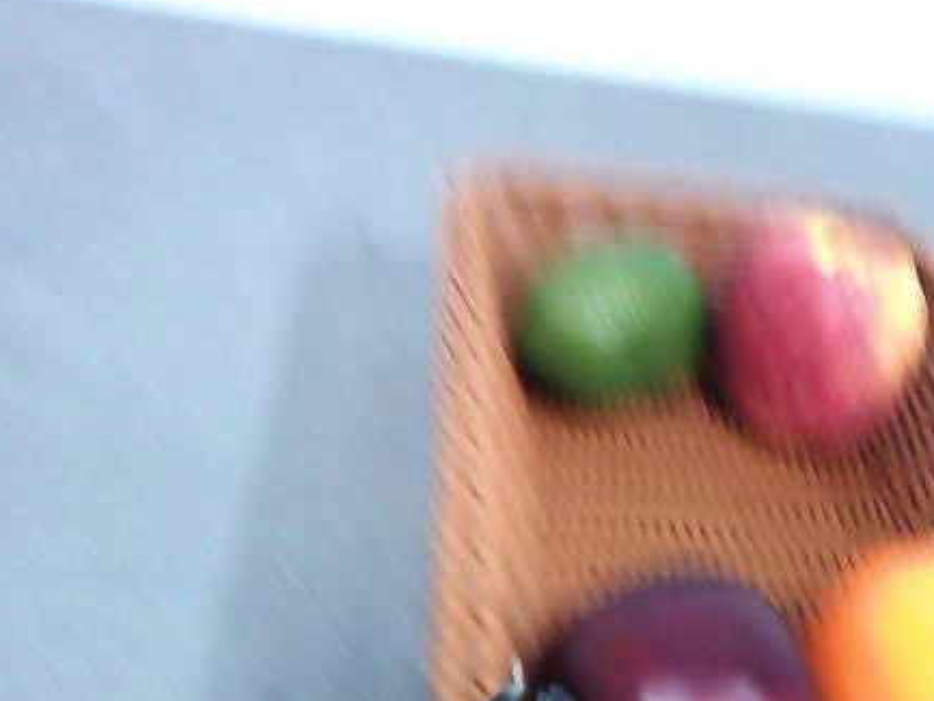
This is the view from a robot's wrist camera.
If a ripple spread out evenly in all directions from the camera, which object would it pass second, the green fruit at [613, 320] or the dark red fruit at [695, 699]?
The green fruit
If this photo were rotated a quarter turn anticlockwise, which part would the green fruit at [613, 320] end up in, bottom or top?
Top
